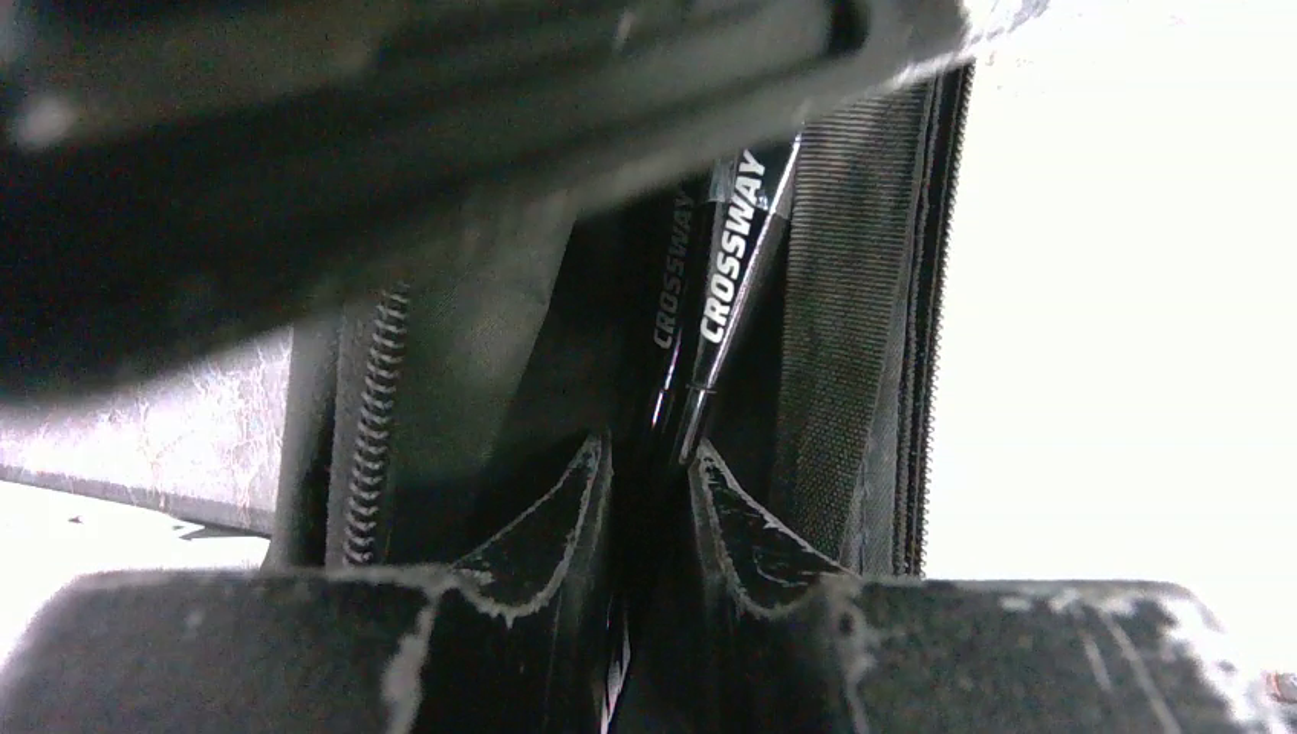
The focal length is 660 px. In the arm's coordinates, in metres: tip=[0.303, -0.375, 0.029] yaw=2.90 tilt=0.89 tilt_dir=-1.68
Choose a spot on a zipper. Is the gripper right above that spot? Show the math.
Zipper: at (933, 237)
Where the gripper would land: (650, 451)
Offset right in the image ~ 0.058 m
Offset up in the image ~ 0.044 m
Image right, in the arm's axes = (cos(yaw), sin(yaw)) = (cos(2.90), sin(2.90)) = (-0.971, 0.239)
Image up, in the arm's axes = (-sin(yaw), cos(yaw)) = (-0.239, -0.971)
Move = offset right * image right + offset up * image up = 0.058 * (-0.971, 0.239) + 0.044 * (-0.239, -0.971) = (-0.067, -0.029) m
Target = tip + move = (0.303, -0.375) + (-0.067, -0.029) = (0.236, -0.404) m
Distance to move = sqrt((-0.067)**2 + (-0.029)**2) = 0.073 m
Lined up (within 0.02 m)? 0.073 >= 0.02, so no
